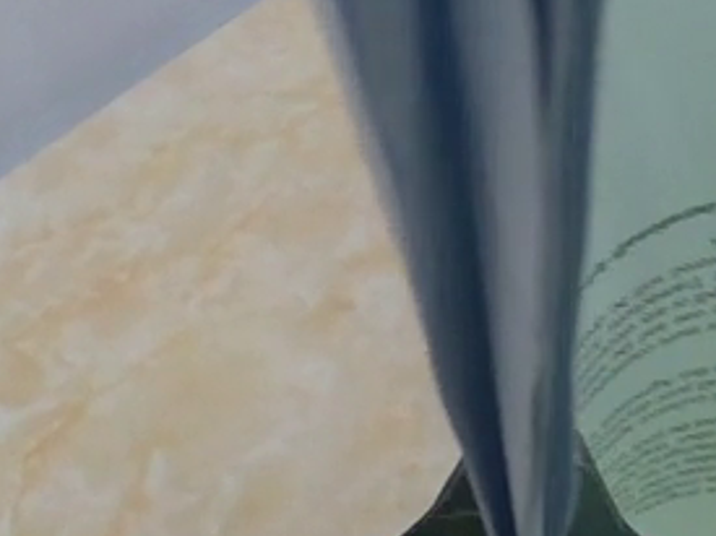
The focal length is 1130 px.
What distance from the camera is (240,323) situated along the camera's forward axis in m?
0.416

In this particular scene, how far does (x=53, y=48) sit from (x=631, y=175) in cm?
37.5

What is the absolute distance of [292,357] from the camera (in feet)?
1.319

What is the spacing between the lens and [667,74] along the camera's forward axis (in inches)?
5.79

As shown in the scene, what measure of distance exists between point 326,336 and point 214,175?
9.8 cm

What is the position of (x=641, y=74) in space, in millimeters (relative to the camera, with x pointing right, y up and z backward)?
(38, 26, -147)

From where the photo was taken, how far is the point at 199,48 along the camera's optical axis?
20.29 inches

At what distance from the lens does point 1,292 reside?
17.73 inches

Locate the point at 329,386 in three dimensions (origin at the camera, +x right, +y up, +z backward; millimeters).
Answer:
(-9, -41, -391)

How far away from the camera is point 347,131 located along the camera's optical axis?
46.3 centimetres

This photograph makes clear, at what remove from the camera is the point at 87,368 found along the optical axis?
41.9cm

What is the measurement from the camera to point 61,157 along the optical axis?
0.490 meters

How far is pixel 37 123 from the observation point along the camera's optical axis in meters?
0.497

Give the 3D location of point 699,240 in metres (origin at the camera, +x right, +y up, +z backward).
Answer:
(0.051, 0.004, -0.162)

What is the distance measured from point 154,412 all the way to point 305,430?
0.055 metres
